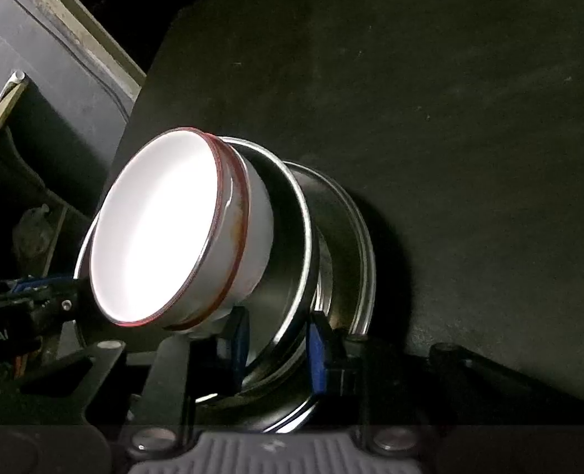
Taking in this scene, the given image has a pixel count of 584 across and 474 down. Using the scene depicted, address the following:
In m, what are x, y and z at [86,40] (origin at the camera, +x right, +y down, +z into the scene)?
(-0.479, -0.457, 0.798)

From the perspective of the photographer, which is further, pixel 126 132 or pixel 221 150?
pixel 126 132

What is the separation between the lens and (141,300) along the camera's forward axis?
0.459 ft

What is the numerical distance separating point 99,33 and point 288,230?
94.7cm

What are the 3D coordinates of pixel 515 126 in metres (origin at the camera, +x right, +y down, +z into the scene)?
(0.128, -0.061, 0.205)

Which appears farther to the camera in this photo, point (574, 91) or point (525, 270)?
point (574, 91)

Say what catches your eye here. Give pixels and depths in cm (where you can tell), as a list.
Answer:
- steel plates (325, 245)
- red-rimmed white bowl (164, 245): 15.2 cm

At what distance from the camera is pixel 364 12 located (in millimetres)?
322

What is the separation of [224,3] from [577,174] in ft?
1.510

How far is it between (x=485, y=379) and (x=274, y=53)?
1.115 ft

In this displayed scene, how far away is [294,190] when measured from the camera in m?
0.144

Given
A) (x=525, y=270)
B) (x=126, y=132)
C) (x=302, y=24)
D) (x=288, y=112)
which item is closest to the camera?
(x=525, y=270)

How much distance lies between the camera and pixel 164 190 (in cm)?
16.3

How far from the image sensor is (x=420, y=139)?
0.230 m

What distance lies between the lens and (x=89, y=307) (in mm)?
164

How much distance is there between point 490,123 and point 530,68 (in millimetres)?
57

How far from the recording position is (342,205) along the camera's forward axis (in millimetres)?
174

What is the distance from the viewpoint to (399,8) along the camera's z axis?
1.000ft
